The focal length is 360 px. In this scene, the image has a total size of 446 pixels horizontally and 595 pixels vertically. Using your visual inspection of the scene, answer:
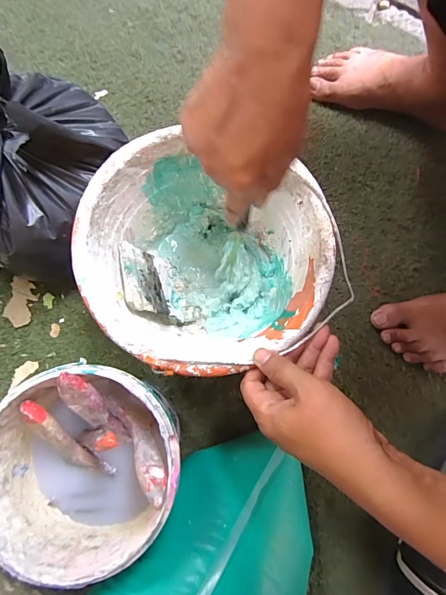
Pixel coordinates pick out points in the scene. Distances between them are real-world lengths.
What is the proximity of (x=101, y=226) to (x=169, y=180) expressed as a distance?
9.8 cm

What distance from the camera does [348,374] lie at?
1.547 ft

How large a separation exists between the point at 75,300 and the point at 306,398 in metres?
0.341

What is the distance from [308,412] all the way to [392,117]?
1.586 feet

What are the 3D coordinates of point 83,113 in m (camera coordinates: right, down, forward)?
(-0.163, -0.215, 0.424)

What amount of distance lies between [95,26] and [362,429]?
66.2 centimetres

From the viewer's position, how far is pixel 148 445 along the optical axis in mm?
329

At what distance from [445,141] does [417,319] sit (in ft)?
0.948

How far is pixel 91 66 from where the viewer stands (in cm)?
54.2

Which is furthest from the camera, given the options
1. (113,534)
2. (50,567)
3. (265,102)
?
(113,534)

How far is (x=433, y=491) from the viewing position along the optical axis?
237 millimetres

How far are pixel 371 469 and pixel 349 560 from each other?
11.22 inches

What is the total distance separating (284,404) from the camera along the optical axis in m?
0.284

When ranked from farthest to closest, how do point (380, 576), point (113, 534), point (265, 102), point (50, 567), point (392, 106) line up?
point (392, 106), point (380, 576), point (113, 534), point (50, 567), point (265, 102)

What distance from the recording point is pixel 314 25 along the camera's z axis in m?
0.205

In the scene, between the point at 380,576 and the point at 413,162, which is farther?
the point at 413,162

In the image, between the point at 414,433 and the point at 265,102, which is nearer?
the point at 265,102

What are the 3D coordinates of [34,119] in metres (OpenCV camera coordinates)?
(-0.175, -0.165, 0.336)

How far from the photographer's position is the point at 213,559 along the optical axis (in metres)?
0.327

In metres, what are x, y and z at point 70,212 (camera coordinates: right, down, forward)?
(-0.167, -0.093, 0.398)

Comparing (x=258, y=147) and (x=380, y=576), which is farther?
(x=380, y=576)

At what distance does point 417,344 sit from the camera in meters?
0.465

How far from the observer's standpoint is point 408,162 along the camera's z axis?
0.532 meters
